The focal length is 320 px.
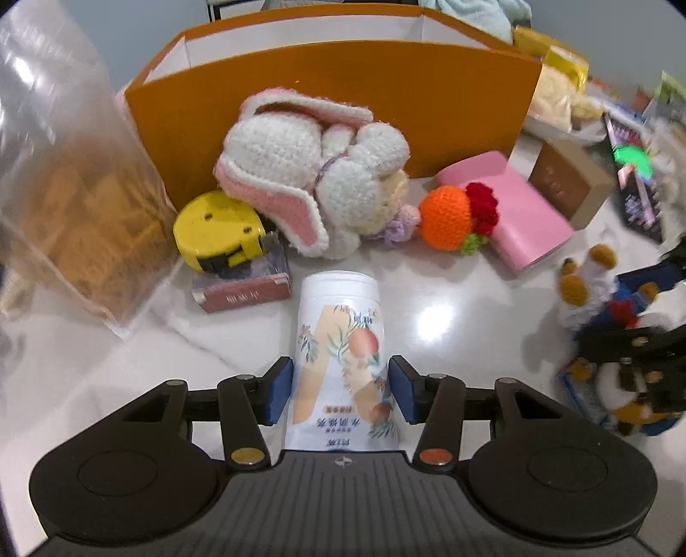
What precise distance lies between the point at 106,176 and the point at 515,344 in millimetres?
253

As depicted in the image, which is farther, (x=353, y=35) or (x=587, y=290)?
(x=353, y=35)

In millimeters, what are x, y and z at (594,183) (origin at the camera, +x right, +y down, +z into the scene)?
(187, -78, 175)

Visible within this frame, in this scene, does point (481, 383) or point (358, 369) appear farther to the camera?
point (481, 383)

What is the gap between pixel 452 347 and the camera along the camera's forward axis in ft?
0.572

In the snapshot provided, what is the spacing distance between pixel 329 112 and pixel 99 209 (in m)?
0.137

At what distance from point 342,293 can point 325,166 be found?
0.069m

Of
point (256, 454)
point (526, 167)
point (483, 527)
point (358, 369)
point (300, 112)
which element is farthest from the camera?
point (526, 167)

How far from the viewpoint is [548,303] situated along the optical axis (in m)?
0.188

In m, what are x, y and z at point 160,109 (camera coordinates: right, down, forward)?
(-0.108, -0.105, 0.145)

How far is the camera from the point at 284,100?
5.78 inches

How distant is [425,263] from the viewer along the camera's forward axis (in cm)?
20.6

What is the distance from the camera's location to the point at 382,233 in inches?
7.80

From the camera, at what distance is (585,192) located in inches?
7.15

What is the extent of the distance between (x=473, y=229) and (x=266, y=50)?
0.161m

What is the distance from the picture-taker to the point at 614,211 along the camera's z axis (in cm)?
24.5

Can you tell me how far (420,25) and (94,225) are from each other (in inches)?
16.07

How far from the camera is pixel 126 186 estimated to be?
144 mm

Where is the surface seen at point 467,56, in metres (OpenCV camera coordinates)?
(0.082, -0.153, 0.159)

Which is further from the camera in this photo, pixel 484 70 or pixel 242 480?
pixel 484 70

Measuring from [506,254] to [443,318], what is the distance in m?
0.065

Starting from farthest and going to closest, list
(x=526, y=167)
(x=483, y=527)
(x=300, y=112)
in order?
(x=526, y=167) → (x=300, y=112) → (x=483, y=527)

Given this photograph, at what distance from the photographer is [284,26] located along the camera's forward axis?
26.9cm
